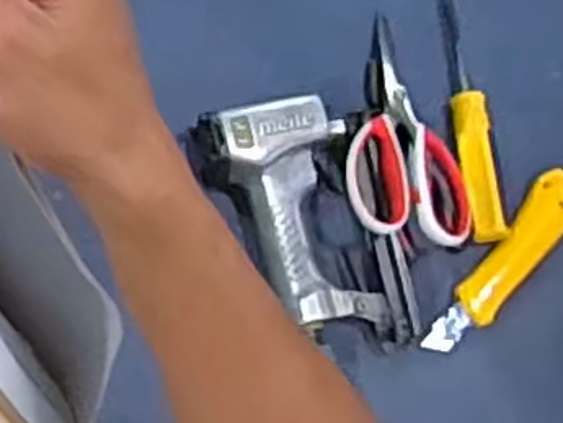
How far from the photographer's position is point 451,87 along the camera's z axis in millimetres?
786

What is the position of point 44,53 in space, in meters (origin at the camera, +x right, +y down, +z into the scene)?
(-0.073, -0.050, 0.287)

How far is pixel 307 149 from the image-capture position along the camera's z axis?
2.367 ft

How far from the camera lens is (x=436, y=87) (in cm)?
78.2

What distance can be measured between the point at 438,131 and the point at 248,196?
0.15 metres

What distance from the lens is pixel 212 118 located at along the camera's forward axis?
0.70 metres

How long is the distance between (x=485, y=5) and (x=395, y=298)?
9.57 inches

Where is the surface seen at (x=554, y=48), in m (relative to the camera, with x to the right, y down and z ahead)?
(0.197, -0.120, 0.796)

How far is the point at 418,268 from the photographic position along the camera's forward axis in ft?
2.40

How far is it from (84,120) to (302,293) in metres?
0.41

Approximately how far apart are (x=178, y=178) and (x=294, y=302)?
1.229ft

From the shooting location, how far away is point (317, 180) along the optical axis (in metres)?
0.73

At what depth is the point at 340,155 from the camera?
726 millimetres

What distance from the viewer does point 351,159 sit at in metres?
0.71

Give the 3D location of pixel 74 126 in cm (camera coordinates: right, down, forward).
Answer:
(-6.7, -2.8, 29.9)

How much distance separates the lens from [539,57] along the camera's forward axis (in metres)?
0.80

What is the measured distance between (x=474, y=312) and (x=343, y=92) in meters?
0.20
